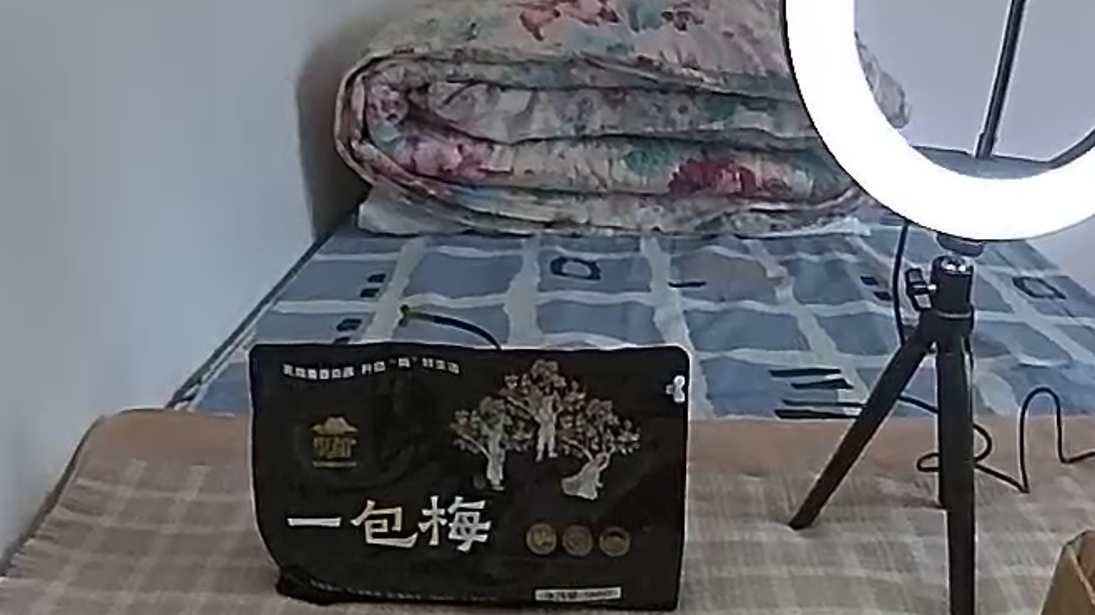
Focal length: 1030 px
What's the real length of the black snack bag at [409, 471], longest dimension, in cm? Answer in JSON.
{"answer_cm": 23.5}
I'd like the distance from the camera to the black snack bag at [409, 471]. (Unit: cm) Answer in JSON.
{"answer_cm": 55.0}
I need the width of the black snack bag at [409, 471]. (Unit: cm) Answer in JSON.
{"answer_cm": 14.2}
